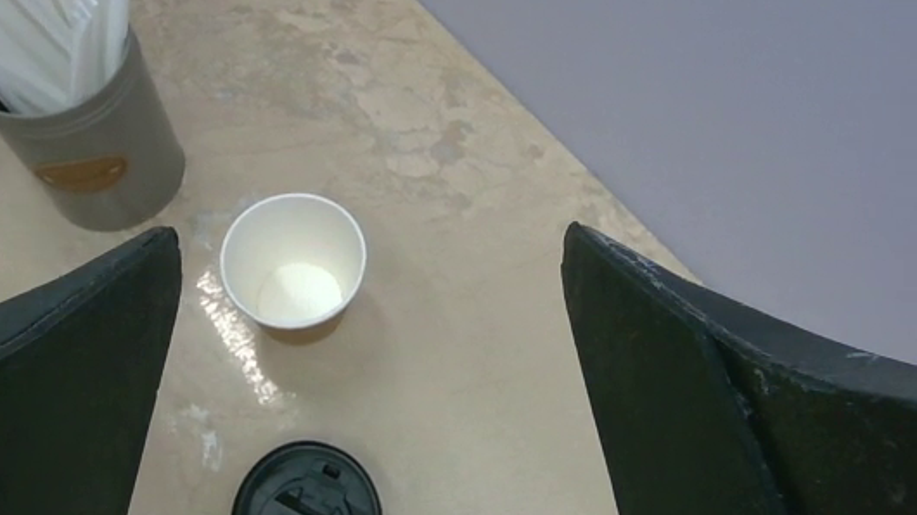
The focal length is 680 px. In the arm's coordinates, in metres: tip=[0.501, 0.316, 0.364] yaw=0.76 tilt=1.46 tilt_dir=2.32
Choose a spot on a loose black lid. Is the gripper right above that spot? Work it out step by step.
Loose black lid: at (310, 512)
Where the gripper would land: (348, 480)
Gap right in the image ~ -0.023 m
Gap up in the image ~ -0.018 m
Image right, in the arm's axes = (cos(yaw), sin(yaw)) = (cos(0.76), sin(0.76)) = (0.725, 0.689)
Image up, in the arm's axes = (-sin(yaw), cos(yaw)) = (-0.689, 0.725)
Move = gap right * image right + gap up * image up = -0.023 * (0.725, 0.689) + (-0.018) * (-0.689, 0.725) = (-0.004, -0.029) m
New position = tip + move = (0.501, 0.316) + (-0.004, -0.029) = (0.497, 0.287) m
Distance to move = sqrt((-0.004)**2 + (-0.029)**2) = 0.029 m
Lined up (within 0.02 m)? 0.029 >= 0.02, so no
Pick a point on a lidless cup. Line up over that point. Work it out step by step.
Lidless cup: at (294, 267)
Where the gripper would land: (348, 480)
Gap right in the image ~ -0.042 m
Gap up in the image ~ 0.142 m
Image right, in the arm's axes = (cos(yaw), sin(yaw)) = (cos(0.76), sin(0.76)) = (0.725, 0.689)
Image up, in the arm's axes = (-sin(yaw), cos(yaw)) = (-0.689, 0.725)
Move = gap right * image right + gap up * image up = -0.042 * (0.725, 0.689) + 0.142 * (-0.689, 0.725) = (-0.128, 0.074) m
New position = tip + move = (0.501, 0.316) + (-0.128, 0.074) = (0.373, 0.390) m
Distance to move = sqrt((-0.128)**2 + 0.074**2) = 0.148 m
Already lined up (within 0.02 m)? 0.148 >= 0.02, so no
